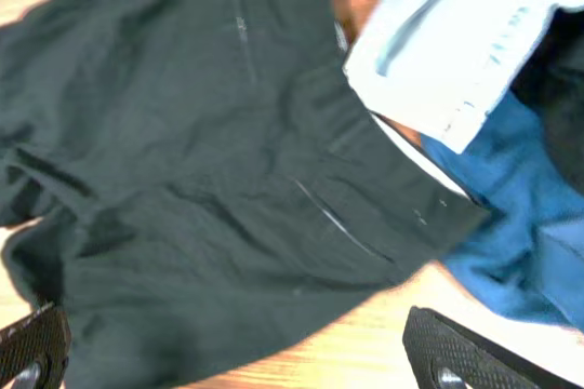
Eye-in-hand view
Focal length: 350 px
Q1. Is the pixel column number of the blue garment at <522, 263> lower than that of the image's centre column?
A1. No.

Q2. Which half of the photo would a careless crop have to discard to lose the part of the fabric at <440, 52>, left or right?
A2. Right.

Q3. Suppose the photo fades out column by column, beginning on the left. Is the blue garment at <522, 263> gone before the middle of the picture?
A3. No.

Q4. Which way should the camera pan to push the fabric at <440, 52> further from the centre of the view, left or right?
A4. Left.

